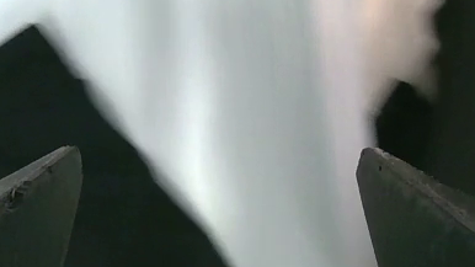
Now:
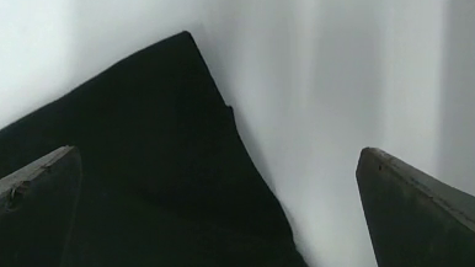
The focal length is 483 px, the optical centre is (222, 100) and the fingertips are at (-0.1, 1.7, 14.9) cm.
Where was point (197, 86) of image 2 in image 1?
[50, 69]
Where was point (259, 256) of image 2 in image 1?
[125, 194]
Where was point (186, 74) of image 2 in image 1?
[39, 61]
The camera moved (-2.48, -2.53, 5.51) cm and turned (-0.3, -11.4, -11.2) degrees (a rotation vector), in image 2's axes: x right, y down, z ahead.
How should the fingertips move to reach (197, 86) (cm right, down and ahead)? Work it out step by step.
Same point in image 1: (50, 69)
Lens distortion: small
With the camera's turn undone = (50, 69) rotated by (0.3, 11.4, 11.2) degrees = (161, 46)
Disparity in y = 46 − 86 = -40 px
Pixels from centre = 46 − 100 = -54 px
Depth = (focal length × move down − pixels from centre × move ahead) / disparity = (483 × (-2.53) − (-54) × 5.51) / (-40) = (-1221.99 − (-297.54)) / (-40) = -924.45 / (-40) = 23.1 cm
Right of the camera = (x − centre x) × depth / focal length = (197 − 222) × 23.1 / 483 = -1.2 cm
Down from the camera = (y − centre y) × depth / focal length = (86 − 100) × 23.1 / 483 = -0.7 cm
From the fingertips = (right, down, depth) − fingertips = (-1.2, -0.7, 23.1) − (-0.1, 1.7, 14.9) = (-1.1, -2.4, 8.2) cm
Would the fingertips close on that exact spot? no
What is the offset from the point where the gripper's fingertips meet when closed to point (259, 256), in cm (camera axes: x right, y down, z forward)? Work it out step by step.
Same point in image 1: (125, 194)
Lens distortion: small
With the camera's turn undone = (125, 194) rotated by (0.3, 11.4, 11.2) degrees = (206, 178)
Disparity in y = 178 − 256 = -78 px
Pixels from centre = 178 − 100 = 78 px
Depth = (focal length × move down − pixels from centre × move ahead) / disparity = (483 × (-2.53) − 78 × 5.51) / (-78) = (-1221.99 − 429.78) / (-78) = -1651.77 / (-78) = 21.2 cm
Right of the camera = (x − centre x) × depth / focal length = (259 − 222) × 21.2 / 483 = 1.6 cm
Down from the camera = (y − centre y) × depth / focal length = (256 − 100) × 21.2 / 483 = 6.8 cm
From the fingertips = (right, down, depth) − fingertips = (1.6, 6.8, 21.2) − (-0.1, 1.7, 14.9) = (1.7, 5.1, 6.3) cm
Would the fingertips close on that exact spot? no
